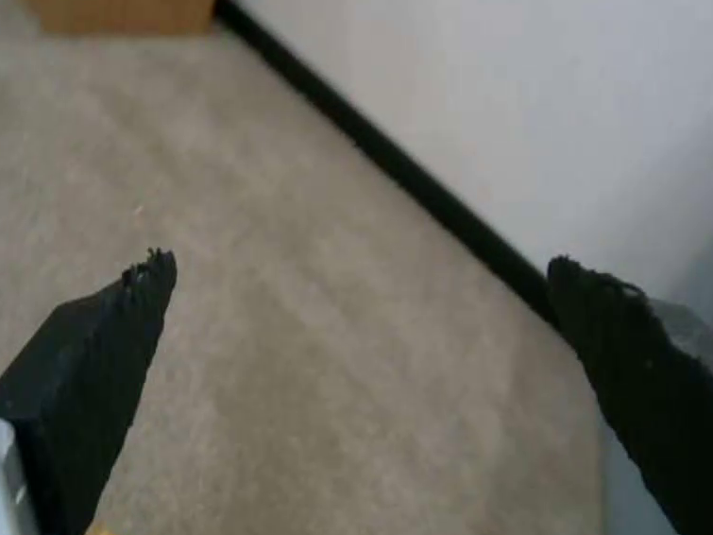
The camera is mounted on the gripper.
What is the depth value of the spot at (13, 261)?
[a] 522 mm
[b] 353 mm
[b]
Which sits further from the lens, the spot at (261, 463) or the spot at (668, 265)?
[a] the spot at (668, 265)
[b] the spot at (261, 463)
[a]
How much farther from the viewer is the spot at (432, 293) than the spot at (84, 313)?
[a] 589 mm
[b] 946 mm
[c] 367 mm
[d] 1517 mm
[a]
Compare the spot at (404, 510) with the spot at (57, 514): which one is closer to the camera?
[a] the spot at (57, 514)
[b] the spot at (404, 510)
[a]
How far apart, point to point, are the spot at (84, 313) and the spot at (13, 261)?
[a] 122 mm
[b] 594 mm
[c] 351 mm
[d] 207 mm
[c]
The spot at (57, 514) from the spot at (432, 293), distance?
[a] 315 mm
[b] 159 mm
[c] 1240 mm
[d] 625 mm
[d]
